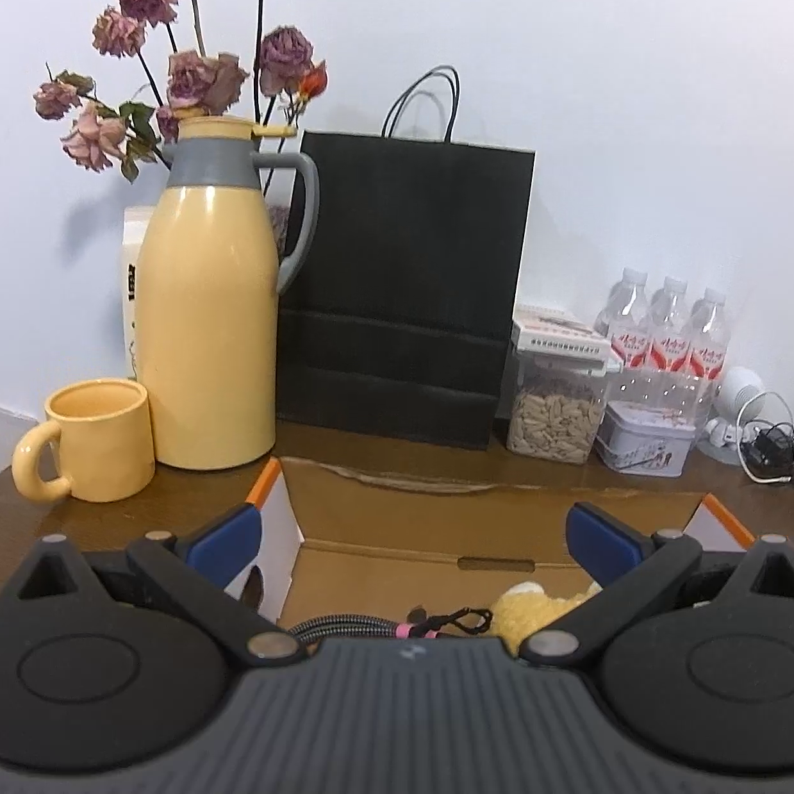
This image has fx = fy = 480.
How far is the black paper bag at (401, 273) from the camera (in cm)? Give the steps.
Physical size ≈ 32.4 cm
Edge pixels: (381, 436), (418, 140)
Size in pixels = √((418 − 381)² + (436 − 140)²) = 298 px
Depth = focal length × physical size ÷ size in pixels = 480 × 32.4 ÷ 298 = 52.2 cm
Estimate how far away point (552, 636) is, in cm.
6.1
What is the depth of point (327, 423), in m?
0.54
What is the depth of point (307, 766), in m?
0.04
